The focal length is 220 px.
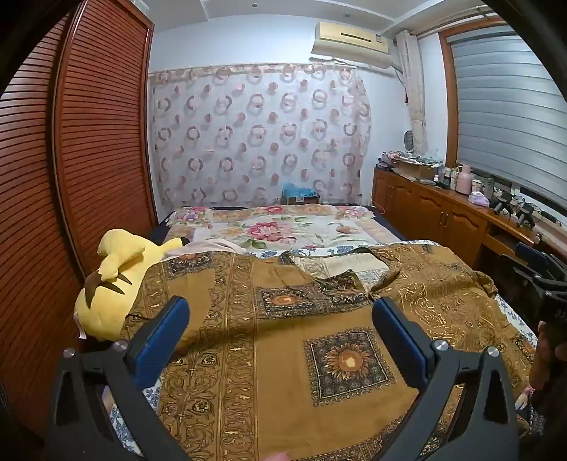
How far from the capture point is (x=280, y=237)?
118.7cm

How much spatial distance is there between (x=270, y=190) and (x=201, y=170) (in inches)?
29.52

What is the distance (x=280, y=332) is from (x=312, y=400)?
4.19 inches

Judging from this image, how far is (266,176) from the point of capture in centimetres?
215.3

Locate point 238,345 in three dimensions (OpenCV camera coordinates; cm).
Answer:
(-5.4, 14.0, 25.1)

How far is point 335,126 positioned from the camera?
199.1 centimetres

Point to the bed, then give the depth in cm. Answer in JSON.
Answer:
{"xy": [284, 231], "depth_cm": 126.9}

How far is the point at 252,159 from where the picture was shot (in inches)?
81.44

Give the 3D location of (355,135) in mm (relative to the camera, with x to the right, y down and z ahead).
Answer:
(779, -1056, 2035)

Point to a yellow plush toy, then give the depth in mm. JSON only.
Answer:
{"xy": [117, 280], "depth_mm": 465}

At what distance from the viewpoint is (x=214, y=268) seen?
0.346 metres

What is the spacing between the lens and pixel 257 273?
15.23 inches

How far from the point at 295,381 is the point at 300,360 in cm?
3.0

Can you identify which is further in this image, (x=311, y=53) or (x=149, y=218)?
(x=311, y=53)

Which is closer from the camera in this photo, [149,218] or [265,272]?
[265,272]

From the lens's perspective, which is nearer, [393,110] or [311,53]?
[311,53]

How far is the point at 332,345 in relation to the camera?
0.819 ft

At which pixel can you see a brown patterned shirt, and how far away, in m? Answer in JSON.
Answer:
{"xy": [284, 340], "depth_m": 0.262}

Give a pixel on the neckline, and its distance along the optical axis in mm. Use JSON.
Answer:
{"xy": [340, 270], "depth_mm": 407}

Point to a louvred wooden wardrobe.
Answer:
[99,135]

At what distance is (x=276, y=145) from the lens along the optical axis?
2045 mm

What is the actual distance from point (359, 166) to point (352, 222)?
3.546 feet
